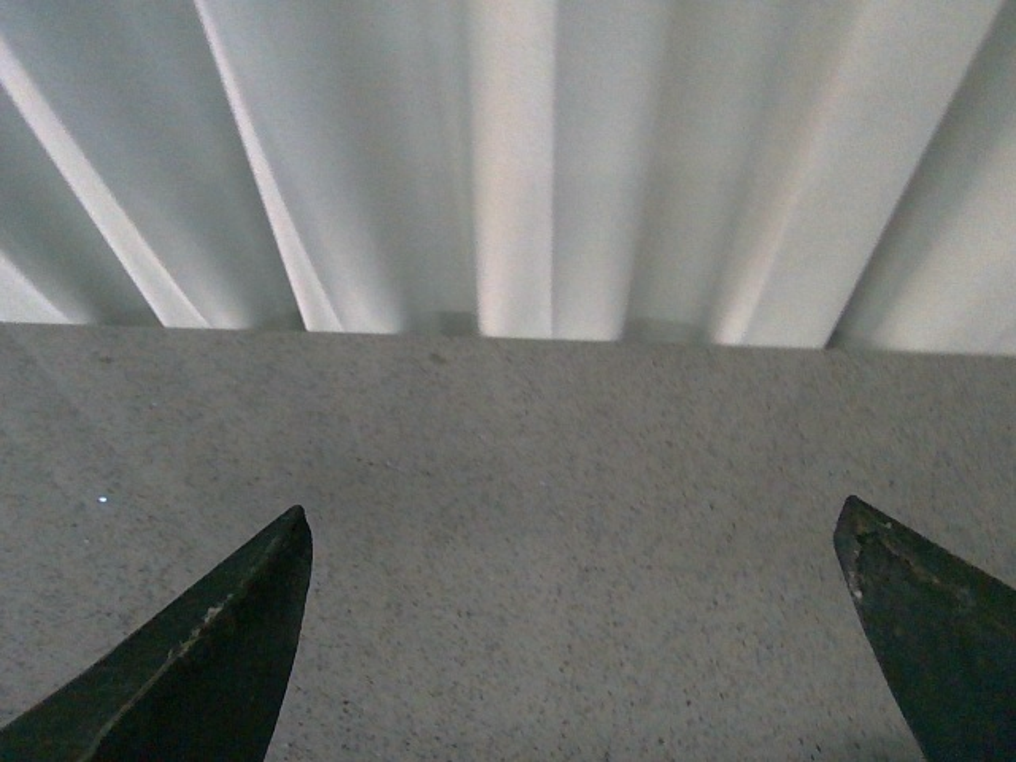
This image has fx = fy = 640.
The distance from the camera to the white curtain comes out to 39.0 cm.
